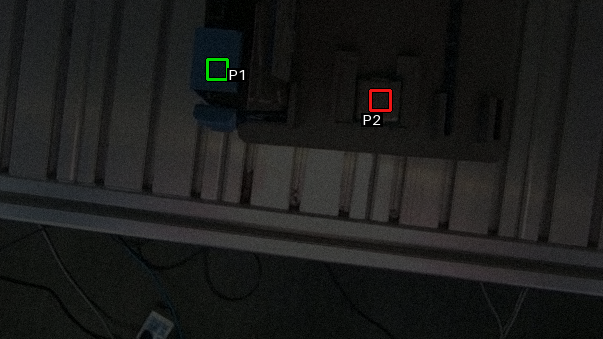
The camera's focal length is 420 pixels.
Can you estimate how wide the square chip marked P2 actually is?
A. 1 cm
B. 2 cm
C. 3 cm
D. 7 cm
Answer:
C
